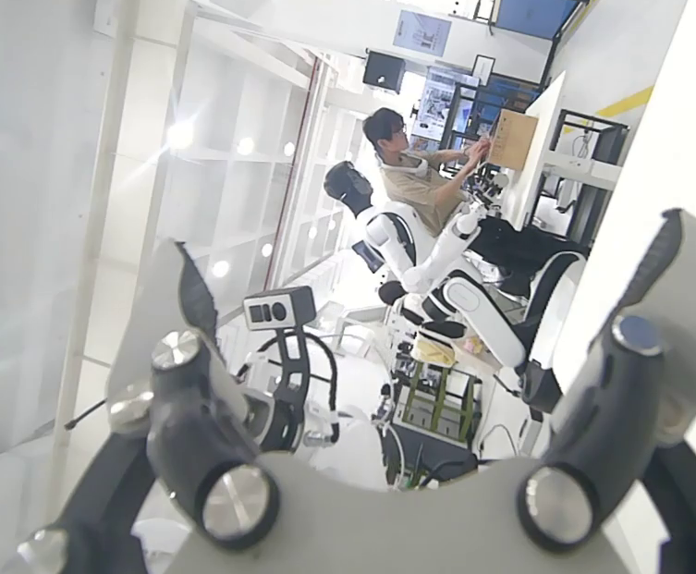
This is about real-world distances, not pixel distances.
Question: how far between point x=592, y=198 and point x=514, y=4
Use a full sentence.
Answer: Taking depth into account, point x=592, y=198 and point x=514, y=4 are 3.34 metres apart.

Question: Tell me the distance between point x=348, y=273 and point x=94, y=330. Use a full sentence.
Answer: The distance separating point x=348, y=273 and point x=94, y=330 is roughly 3.41 metres.

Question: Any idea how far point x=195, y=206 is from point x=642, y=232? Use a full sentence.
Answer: The distance separating point x=195, y=206 and point x=642, y=232 is roughly 4.97 metres.

